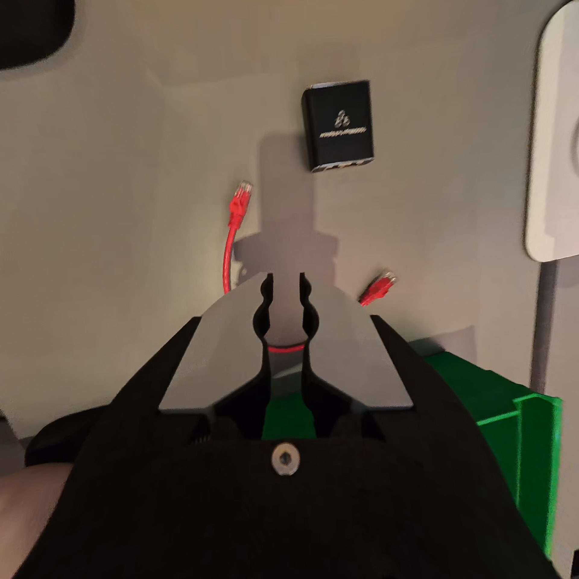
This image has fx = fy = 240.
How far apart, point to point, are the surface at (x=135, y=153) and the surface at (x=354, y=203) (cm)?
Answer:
~19.3 cm
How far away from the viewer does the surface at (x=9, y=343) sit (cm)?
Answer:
~22.1 cm
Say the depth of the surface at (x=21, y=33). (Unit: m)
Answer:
~0.161 m
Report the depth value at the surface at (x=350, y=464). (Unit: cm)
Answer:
~4.9 cm
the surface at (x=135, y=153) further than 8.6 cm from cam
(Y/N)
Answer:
Y
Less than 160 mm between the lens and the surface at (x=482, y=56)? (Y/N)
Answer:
N
